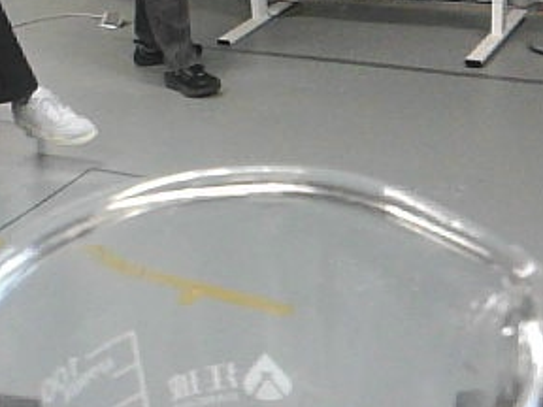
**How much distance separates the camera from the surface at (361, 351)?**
12.9cm

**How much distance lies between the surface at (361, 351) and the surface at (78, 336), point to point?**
3.9cm

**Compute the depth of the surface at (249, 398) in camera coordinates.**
13.3cm

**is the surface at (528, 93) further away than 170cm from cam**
yes

